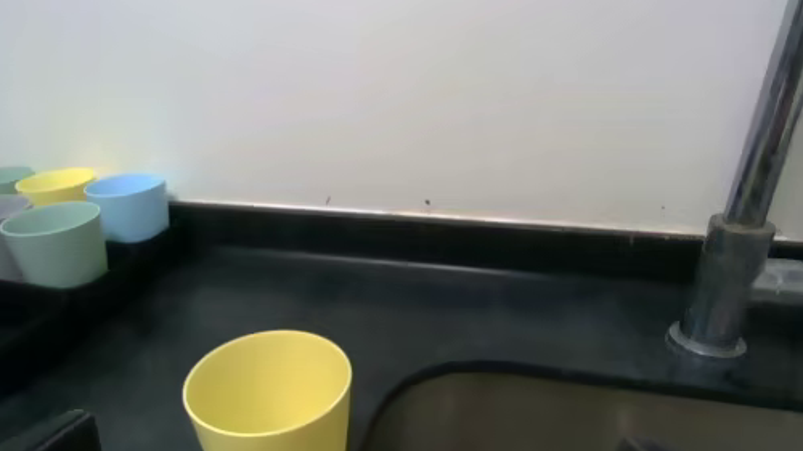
### The arm must reach the faucet, starting from the yellow cup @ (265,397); which direction across the image is that, right or left?
right

### If the yellow cup is tapped gently on its left side as the camera sees it, so it shifts a bit, are the faucet and the yellow cup closer together or further apart afterwards?
closer together

